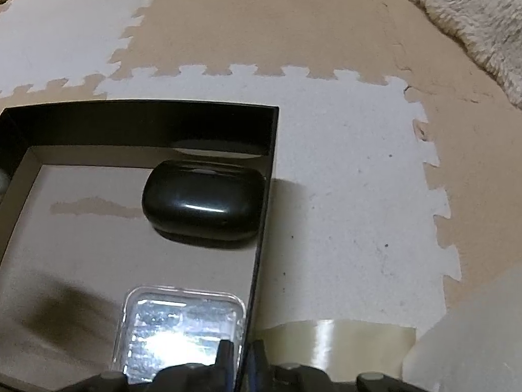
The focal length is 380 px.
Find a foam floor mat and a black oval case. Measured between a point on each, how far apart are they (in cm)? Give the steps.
Foam floor mat: pixel (338, 185), depth: about 26.1 cm
Black oval case: pixel (205, 201), depth: about 22.5 cm
Offset in the image plane: about 9.1 cm
Depth offset = 26.1 - 22.5 = 3.6 cm
Total distance = sqrt(offset in the image plane^2 + depth offset^2) = sqrt(9.1^2 + 3.6^2) = 9.8 cm
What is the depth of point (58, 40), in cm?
37.0
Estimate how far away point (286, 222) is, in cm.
25.0
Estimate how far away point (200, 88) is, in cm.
30.8
